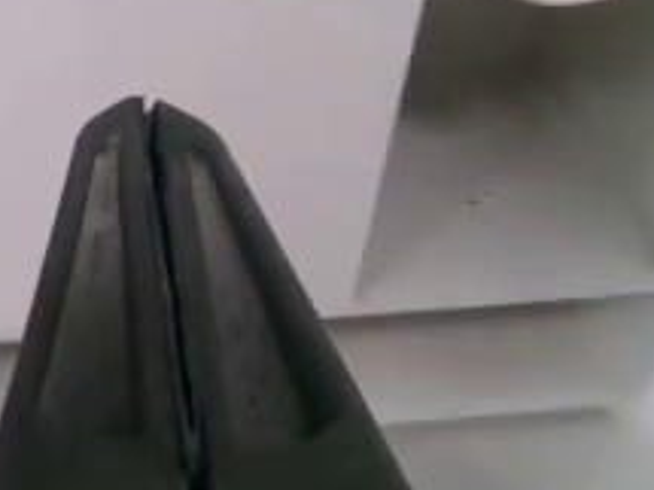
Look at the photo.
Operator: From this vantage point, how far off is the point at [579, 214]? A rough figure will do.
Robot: 0.77 m
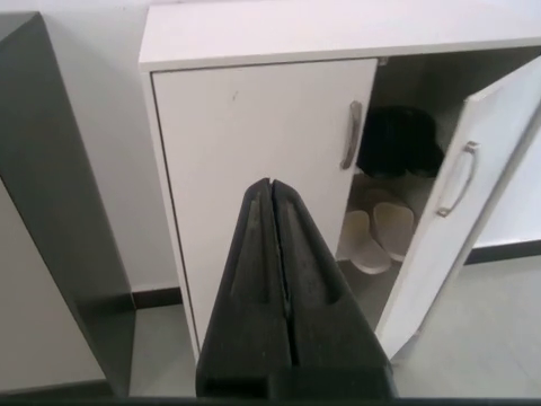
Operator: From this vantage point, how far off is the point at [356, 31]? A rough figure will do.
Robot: 0.44 m
